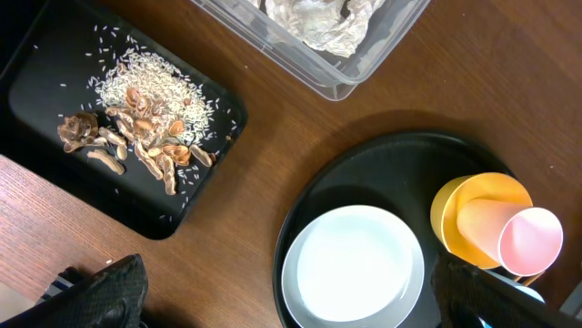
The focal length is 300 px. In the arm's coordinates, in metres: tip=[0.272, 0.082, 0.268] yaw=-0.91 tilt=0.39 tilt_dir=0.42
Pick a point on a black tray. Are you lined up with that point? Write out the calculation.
Black tray: pixel (49, 63)
Going straight down, the gripper lands at: (269, 174)
Error right in the image: about -0.250 m
Error up in the image: about 0.127 m
Image right, in the arm's axes = (cos(yaw), sin(yaw)) = (cos(-0.91), sin(-0.91)) = (0.614, -0.790)
Image up, in the arm's axes = (-sin(yaw), cos(yaw)) = (0.790, 0.614)
Move = error right * image right + error up * image up = -0.250 * (0.614, -0.790) + 0.127 * (0.790, 0.614) = (-0.053, 0.275) m
New position = tip + move = (0.272, 0.082) + (-0.053, 0.275) = (0.219, 0.357) m
Length of the move = sqrt((-0.053)^2 + 0.275^2) = 0.280 m
Lined up (within 0.02 m)? 0.280 >= 0.02, so no
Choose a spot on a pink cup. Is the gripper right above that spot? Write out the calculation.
Pink cup: pixel (514, 230)
Going straight down, the gripper lands at: (269, 174)
Error right in the image: about 0.263 m
Error up in the image: about -0.051 m
Image right, in the arm's axes = (cos(yaw), sin(yaw)) = (cos(-0.91), sin(-0.91)) = (0.614, -0.790)
Image up, in the arm's axes = (-sin(yaw), cos(yaw)) = (0.790, 0.614)
Move = error right * image right + error up * image up = 0.263 * (0.614, -0.790) + (-0.051) * (0.790, 0.614) = (0.121, -0.239) m
New position = tip + move = (0.272, 0.082) + (0.121, -0.239) = (0.393, -0.157) m
Length of the move = sqrt(0.121^2 + (-0.239)^2) = 0.268 m
Lined up (within 0.02 m)? 0.268 >= 0.02, so no
